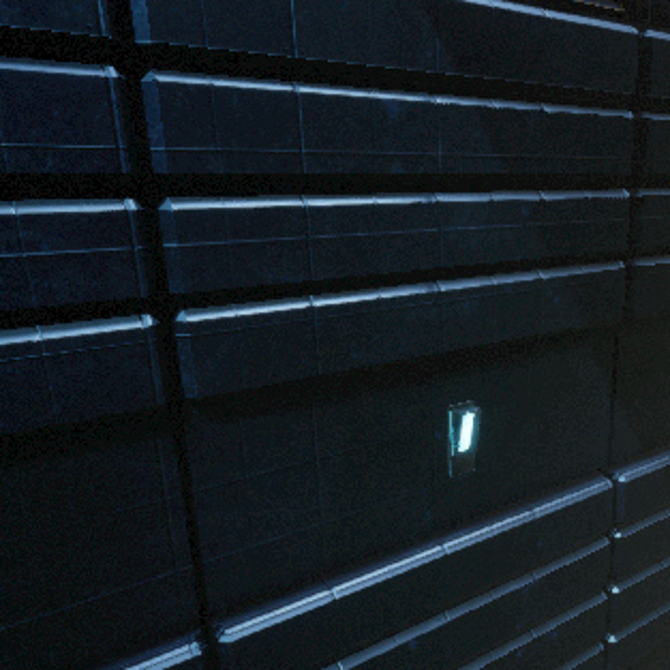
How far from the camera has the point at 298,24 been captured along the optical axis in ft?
20.5

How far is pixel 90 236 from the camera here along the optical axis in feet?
18.9

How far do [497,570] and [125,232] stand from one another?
5.90m

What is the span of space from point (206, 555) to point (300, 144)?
394 cm

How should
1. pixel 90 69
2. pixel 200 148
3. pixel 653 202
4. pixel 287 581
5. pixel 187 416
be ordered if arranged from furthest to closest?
pixel 653 202 > pixel 287 581 > pixel 187 416 > pixel 200 148 > pixel 90 69

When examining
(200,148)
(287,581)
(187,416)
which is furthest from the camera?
(287,581)

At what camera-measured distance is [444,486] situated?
807cm

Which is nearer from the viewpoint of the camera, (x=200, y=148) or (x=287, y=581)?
(x=200, y=148)

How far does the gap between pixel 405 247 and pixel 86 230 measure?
9.48 feet

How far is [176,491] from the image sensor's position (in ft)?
21.6

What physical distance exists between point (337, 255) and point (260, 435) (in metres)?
1.89

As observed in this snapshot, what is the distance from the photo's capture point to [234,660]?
685 centimetres

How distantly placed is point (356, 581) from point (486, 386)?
108 inches

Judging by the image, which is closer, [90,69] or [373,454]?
[90,69]

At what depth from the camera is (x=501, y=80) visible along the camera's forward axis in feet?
24.0

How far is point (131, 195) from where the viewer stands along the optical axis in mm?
6054

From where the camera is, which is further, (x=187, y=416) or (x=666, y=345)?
(x=666, y=345)

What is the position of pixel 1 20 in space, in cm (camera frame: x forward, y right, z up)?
(533, -216, 207)

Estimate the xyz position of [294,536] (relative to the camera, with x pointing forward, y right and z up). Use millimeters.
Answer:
(7210, -389, -2124)

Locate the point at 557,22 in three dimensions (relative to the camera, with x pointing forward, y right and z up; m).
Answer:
(7.54, 2.48, 3.42)

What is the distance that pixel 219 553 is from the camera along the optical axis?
6851 mm

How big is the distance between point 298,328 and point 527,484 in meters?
4.12

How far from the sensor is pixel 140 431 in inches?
250
